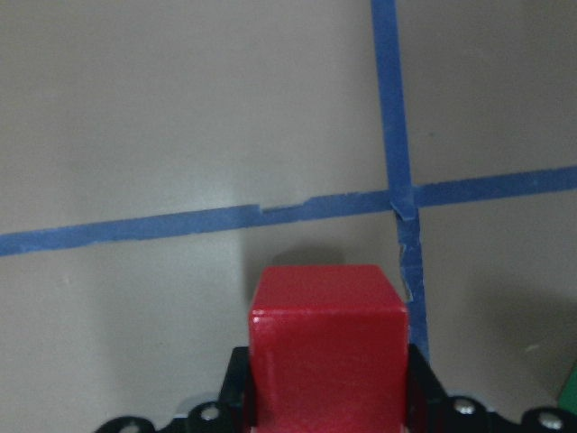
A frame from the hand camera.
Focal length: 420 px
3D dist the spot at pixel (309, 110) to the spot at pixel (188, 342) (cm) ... 12.4
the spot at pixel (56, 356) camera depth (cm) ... 20.4
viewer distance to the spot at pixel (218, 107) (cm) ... 18.9
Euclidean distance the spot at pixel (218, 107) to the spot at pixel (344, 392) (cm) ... 12.9
